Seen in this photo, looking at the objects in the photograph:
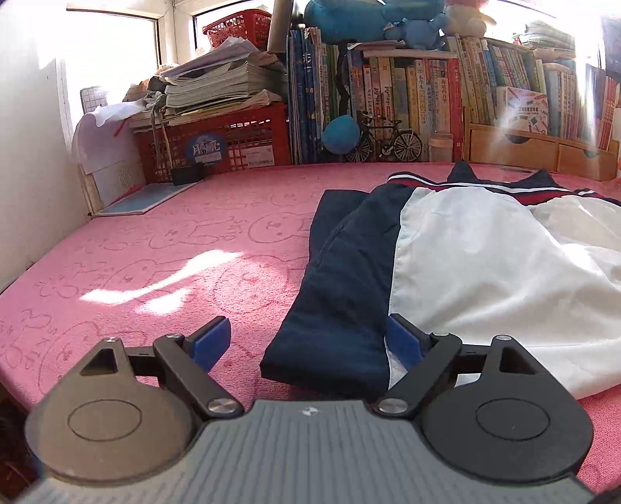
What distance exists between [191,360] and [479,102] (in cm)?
70.0

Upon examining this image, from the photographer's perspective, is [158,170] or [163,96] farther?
[158,170]

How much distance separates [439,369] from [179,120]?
56.2 cm

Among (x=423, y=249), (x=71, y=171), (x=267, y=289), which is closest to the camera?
(x=423, y=249)

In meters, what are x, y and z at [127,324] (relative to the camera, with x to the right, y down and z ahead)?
(-0.138, 0.056, 0.184)

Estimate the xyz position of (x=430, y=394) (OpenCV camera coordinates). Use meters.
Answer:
(0.032, 0.038, 0.065)

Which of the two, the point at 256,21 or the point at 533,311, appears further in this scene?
the point at 256,21

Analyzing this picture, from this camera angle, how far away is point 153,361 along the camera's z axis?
0.275 ft

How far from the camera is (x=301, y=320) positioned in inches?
5.55

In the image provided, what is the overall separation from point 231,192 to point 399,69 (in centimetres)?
42.7

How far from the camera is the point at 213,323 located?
128mm

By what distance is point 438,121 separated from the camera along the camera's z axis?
1.710 feet

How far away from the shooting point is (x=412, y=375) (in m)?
0.07

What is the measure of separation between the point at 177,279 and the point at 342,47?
1.696 ft

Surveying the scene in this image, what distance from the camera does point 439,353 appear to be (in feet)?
0.27

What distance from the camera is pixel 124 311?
0.652 ft

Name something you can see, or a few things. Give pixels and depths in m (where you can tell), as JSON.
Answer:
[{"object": "navy sleeve hem", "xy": [330, 349], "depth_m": 0.124}, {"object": "wall", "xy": [27, 155]}, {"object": "red crate", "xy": [217, 144], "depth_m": 0.561}, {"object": "pink blanket", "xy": [175, 252], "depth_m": 0.283}]

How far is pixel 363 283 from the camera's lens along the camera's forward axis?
0.16m
